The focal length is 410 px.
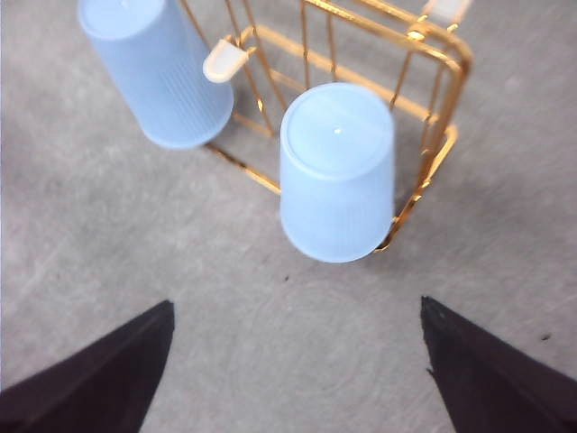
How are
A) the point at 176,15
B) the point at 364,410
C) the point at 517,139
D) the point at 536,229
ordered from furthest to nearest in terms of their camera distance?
the point at 517,139 → the point at 536,229 → the point at 364,410 → the point at 176,15

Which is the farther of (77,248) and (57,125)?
(57,125)

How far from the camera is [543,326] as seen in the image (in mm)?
295

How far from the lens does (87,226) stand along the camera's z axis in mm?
374

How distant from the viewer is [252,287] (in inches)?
13.17

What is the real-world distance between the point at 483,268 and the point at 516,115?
0.14 meters

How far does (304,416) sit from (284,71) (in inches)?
11.77

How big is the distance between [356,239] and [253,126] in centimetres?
17.3

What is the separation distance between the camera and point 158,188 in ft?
1.23

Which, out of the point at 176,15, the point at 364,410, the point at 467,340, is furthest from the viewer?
the point at 364,410

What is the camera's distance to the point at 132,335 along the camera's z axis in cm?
9.9

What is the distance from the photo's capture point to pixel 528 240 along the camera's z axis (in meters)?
0.31

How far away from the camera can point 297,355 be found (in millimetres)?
313

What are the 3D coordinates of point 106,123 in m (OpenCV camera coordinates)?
(-0.187, -0.091, 0.405)

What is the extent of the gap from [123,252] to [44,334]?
0.307ft

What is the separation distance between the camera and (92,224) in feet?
1.23

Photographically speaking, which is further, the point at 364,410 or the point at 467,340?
the point at 364,410

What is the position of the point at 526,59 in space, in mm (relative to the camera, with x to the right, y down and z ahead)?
(201, -136, 358)

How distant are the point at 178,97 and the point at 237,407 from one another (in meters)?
0.23

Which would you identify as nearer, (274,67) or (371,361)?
(371,361)

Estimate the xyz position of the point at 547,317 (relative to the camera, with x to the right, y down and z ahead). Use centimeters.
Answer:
(18.1, 7.4, 29.6)

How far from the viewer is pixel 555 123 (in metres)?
0.34

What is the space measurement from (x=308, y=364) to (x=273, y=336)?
0.04m
